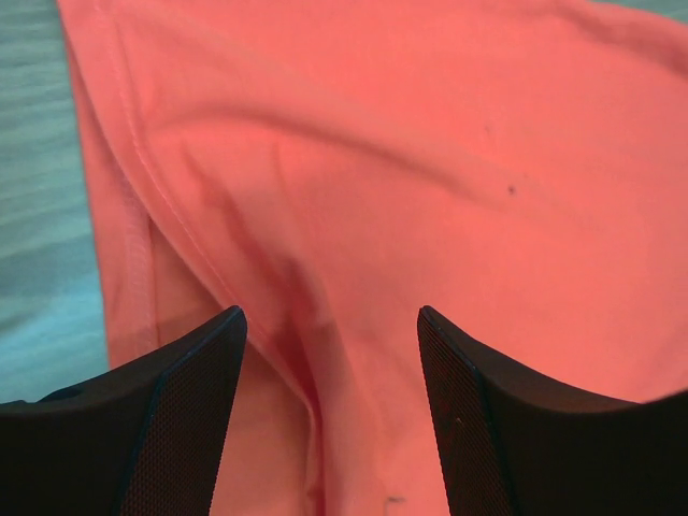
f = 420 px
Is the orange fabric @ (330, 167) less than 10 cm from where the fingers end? Yes
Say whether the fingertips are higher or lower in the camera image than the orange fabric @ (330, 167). Lower
